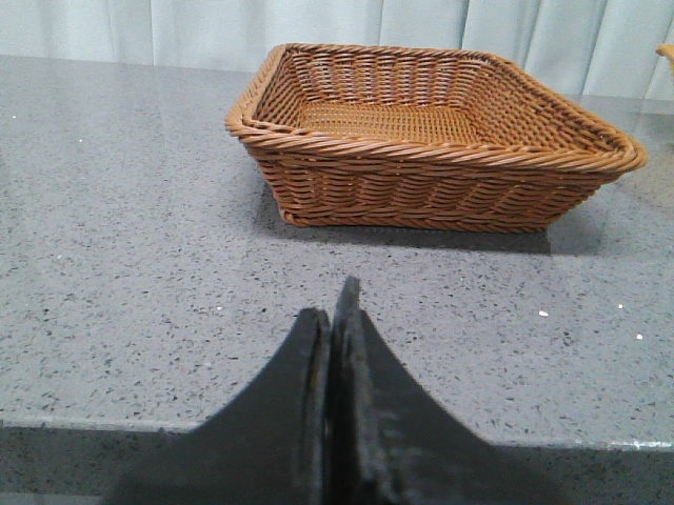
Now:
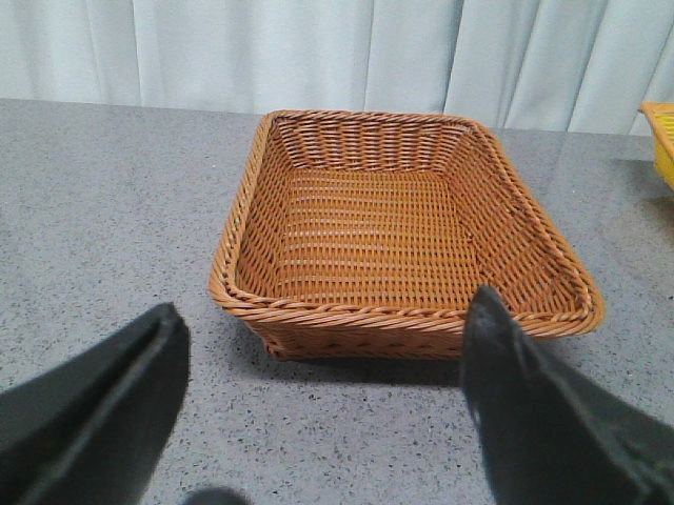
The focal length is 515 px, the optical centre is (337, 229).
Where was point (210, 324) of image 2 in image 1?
[222, 201]
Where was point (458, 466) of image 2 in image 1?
[495, 305]
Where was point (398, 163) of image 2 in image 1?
[414, 99]
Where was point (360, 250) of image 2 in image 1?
hidden
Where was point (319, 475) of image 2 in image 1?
hidden
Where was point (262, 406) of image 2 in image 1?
[280, 256]
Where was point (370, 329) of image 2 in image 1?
[395, 163]
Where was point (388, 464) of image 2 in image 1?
[417, 301]
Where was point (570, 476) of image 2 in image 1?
on the gripper
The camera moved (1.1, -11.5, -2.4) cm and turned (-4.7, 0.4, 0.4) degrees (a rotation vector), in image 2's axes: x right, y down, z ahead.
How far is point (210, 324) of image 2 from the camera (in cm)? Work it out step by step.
Match in image 1: (222, 201)
Lens distortion: small
Corrected for the turn = (222, 201) rotated by (4.7, -0.4, -0.4) degrees = (217, 159)
Shift in y = 159 − 324 = -165 px
Pixels from centre = 159 − 229 = -70 px
Depth = (focal length × move down − pixels from centre × move ahead) / shift = (515 × (-11.5) − (-70) × (-2.4)) / (-165) = (-5922.5 − 168) / (-165) = -6090.5 / (-165) = 36.9 cm
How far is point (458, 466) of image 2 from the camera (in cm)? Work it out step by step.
Match in image 1: (495, 305)
Lens distortion: small
Corrected for the turn = (495, 305) rotated by (4.7, -0.4, -0.4) degrees = (490, 261)
Shift in y = 261 − 466 = -205 px
Pixels from centre = 261 − 229 = 32 px
Depth = (focal length × move down − pixels from centre × move ahead) / shift = (515 × (-11.5) − 32 × (-2.4)) / (-205) = (-5922.5 − (-76.8)) / (-205) = -5845.7 / (-205) = 28.5 cm
